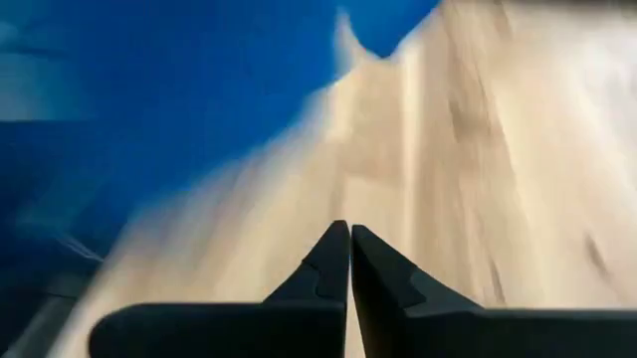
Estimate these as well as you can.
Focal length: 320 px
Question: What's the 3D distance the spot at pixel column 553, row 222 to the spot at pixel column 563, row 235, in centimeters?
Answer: 1.1 cm

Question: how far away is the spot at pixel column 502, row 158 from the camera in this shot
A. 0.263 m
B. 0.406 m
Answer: A

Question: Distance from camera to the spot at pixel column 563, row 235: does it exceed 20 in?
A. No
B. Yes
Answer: A

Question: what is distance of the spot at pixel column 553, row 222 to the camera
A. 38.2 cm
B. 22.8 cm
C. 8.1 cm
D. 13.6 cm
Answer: B

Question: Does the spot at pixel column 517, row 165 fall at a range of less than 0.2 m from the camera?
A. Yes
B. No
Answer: B

